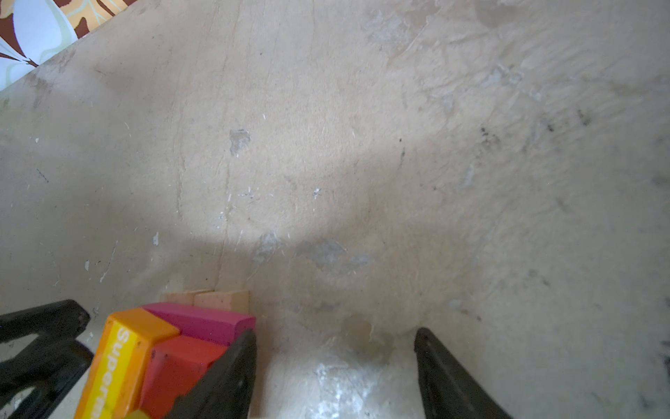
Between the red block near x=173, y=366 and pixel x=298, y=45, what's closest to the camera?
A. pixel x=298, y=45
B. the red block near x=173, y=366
B
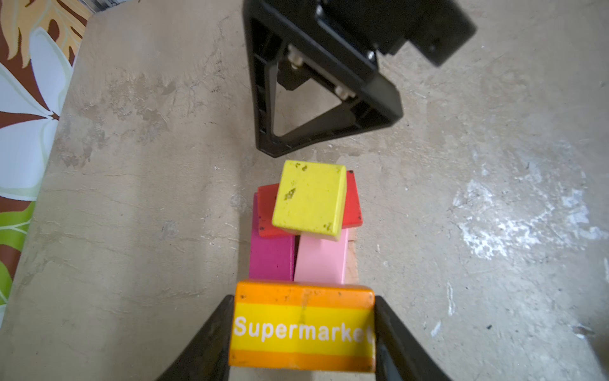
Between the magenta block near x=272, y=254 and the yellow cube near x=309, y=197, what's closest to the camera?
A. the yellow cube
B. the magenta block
A
